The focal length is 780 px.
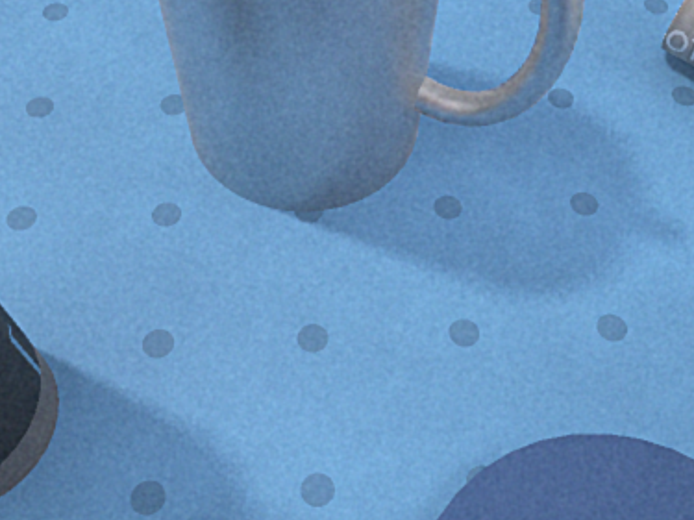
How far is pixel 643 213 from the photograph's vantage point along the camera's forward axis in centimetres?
24.3

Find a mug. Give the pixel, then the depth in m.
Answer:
[334,17], 0.177 m

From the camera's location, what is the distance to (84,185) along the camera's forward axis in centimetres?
24.3

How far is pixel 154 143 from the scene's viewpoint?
25.2 centimetres

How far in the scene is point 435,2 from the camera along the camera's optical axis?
0.203m

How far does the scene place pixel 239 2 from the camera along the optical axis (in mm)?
174

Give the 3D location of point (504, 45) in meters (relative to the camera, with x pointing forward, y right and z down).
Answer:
(0.278, 0.055, -0.075)

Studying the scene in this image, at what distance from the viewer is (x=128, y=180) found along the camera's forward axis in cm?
24.5

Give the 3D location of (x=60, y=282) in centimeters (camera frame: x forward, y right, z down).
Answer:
(22.6, -8.3, 0.7)

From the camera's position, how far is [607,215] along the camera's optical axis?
24.2cm

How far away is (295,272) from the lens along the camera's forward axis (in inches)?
9.02
